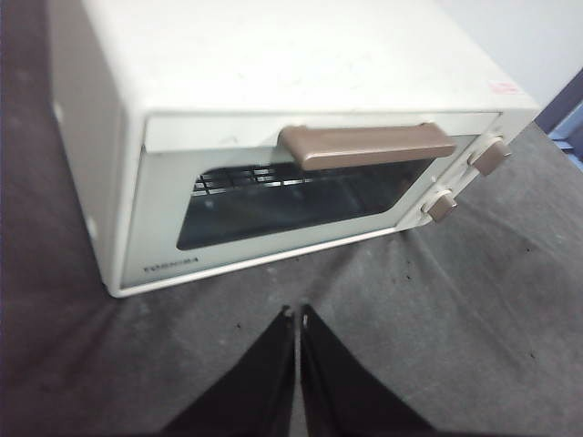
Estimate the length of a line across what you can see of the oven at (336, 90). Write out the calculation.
Actual size ≈ 38.1 cm
Opposite edges: (66, 153), (486, 56)
Size in pixels = sqrt((486 - 66)^2 + (153 - 56)^2) = 431 px
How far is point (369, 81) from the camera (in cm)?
27.1
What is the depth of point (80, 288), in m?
0.324
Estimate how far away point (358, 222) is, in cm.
41.4
